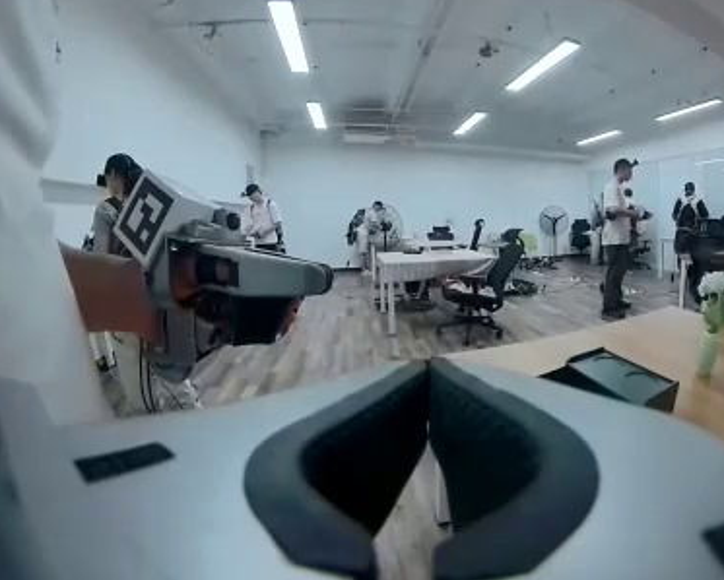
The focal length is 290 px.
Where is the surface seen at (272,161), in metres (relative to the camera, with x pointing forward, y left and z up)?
(5.625, 1.910, 2.508)

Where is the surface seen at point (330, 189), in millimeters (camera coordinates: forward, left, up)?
(5655, 668, 1971)

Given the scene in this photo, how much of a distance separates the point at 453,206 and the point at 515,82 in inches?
123.49

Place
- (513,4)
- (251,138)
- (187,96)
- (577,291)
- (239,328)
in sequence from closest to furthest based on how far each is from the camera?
(239,328), (513,4), (187,96), (577,291), (251,138)

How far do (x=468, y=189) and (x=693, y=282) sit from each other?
14.520ft

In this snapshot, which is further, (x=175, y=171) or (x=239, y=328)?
(x=175, y=171)

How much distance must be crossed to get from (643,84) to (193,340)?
6.620 metres

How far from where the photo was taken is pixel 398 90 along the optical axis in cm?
409.4

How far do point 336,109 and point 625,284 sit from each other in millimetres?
6113

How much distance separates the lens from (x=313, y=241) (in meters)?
5.879

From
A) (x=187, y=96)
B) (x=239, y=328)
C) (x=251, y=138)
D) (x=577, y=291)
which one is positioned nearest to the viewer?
(x=239, y=328)

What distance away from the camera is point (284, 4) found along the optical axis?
156.6 cm

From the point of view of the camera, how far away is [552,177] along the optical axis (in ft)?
17.132

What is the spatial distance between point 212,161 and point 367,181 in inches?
113.60

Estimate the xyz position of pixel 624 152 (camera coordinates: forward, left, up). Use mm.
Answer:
(4259, -5678, 2783)

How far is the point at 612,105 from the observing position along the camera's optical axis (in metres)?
3.798

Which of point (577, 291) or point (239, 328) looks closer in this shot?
point (239, 328)

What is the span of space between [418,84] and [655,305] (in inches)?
186.91

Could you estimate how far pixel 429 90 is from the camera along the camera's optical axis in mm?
4223

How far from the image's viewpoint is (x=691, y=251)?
5.366 ft

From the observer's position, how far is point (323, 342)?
2.997 meters

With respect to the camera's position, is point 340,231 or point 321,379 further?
point 340,231

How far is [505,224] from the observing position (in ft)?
18.215
